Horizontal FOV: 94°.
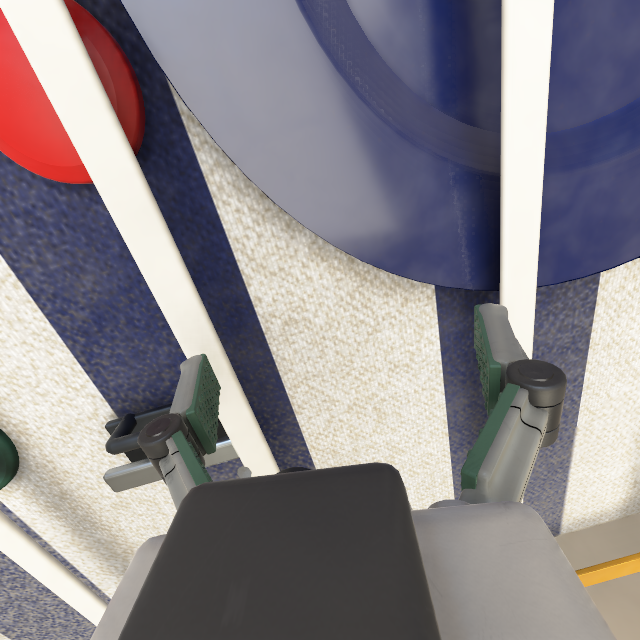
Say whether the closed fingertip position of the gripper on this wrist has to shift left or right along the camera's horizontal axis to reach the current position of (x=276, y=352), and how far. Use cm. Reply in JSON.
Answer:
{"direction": "left", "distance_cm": 4.5}

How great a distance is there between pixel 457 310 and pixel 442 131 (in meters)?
0.13

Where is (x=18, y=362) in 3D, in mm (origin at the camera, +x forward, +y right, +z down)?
(225, -230, 32)

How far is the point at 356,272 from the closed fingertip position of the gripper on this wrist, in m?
0.09

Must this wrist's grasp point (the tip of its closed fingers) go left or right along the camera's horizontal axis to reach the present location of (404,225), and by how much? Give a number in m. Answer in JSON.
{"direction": "right", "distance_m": 0.047}

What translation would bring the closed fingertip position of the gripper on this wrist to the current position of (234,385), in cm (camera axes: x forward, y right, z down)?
(4.2, -6.7, 2.9)

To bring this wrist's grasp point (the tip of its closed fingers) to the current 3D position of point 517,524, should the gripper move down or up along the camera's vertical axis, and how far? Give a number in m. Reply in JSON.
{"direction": "down", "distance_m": 0.017}

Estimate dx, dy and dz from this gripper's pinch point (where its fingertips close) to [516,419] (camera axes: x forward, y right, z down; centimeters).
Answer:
(-7.5, 4.6, 1.2)

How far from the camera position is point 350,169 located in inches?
6.98

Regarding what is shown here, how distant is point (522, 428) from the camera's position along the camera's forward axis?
0.09 meters

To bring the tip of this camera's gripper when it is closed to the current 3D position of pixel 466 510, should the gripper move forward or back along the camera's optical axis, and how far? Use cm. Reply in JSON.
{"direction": "back", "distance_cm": 10.6}

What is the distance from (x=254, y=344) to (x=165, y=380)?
0.266 feet

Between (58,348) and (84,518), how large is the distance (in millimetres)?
198

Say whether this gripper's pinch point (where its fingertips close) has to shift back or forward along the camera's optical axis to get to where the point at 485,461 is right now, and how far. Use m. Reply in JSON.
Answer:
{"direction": "back", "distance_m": 0.085}

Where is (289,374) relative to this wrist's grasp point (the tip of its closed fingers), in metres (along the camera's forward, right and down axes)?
(0.100, -0.035, 0.032)

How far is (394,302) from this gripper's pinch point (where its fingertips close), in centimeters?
10.3

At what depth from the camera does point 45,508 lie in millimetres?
287

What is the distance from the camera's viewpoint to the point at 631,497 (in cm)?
39.7

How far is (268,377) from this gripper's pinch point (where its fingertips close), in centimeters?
11.7

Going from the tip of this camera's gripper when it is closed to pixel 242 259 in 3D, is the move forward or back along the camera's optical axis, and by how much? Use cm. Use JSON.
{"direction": "forward", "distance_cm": 5.6}
